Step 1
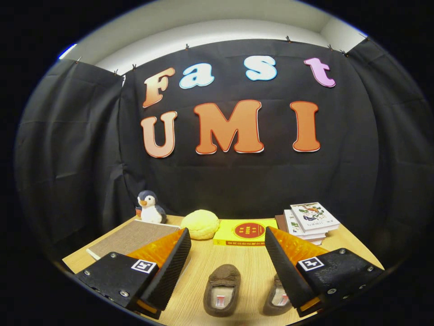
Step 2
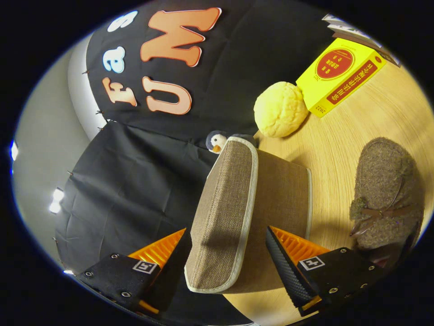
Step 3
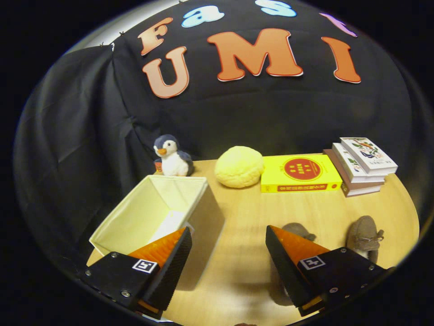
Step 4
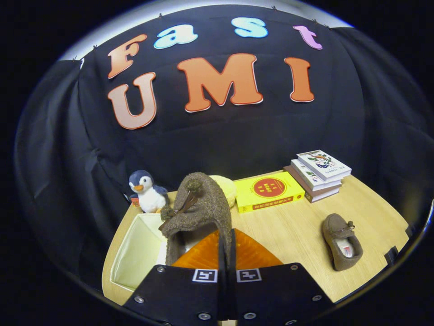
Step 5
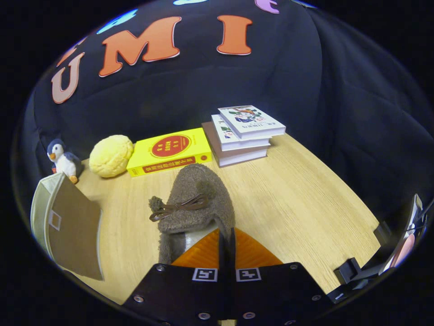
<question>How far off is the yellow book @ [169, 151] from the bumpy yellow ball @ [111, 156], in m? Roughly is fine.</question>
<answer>~0.19 m</answer>
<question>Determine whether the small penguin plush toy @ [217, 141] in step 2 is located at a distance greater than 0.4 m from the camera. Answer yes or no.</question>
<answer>yes</answer>
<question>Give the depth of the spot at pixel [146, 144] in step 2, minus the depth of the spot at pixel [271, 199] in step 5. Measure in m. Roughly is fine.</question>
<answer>0.84 m</answer>
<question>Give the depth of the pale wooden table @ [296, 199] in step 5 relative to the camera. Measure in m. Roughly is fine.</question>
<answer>~0.30 m</answer>
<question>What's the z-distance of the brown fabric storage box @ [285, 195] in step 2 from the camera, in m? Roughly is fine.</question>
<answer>~0.20 m</answer>
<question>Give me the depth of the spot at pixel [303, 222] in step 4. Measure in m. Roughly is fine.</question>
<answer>~0.38 m</answer>
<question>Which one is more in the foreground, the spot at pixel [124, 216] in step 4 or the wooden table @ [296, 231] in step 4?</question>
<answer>the wooden table @ [296, 231] in step 4</answer>
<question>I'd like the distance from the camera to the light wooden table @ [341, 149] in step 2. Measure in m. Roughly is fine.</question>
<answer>~0.18 m</answer>
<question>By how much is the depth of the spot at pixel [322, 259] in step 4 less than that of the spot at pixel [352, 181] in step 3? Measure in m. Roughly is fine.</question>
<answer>0.07 m</answer>
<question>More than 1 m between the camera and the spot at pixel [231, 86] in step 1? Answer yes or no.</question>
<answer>no</answer>
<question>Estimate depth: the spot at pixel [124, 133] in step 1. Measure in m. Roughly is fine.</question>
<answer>~1.00 m</answer>
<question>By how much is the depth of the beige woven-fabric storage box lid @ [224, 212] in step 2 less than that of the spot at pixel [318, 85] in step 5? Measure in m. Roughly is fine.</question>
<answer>0.44 m</answer>
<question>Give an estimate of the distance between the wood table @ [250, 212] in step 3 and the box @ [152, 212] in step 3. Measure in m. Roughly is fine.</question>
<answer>~0.28 m</answer>
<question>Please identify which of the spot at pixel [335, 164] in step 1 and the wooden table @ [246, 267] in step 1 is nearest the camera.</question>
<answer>the wooden table @ [246, 267] in step 1</answer>
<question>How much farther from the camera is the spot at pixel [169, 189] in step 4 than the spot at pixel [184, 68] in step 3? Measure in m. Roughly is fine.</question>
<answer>0.29 m</answer>
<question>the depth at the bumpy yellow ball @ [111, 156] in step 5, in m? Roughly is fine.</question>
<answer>~0.36 m</answer>
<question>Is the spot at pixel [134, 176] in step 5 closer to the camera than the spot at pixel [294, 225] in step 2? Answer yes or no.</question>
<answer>no</answer>
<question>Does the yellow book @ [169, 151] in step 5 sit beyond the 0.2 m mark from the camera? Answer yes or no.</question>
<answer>yes</answer>
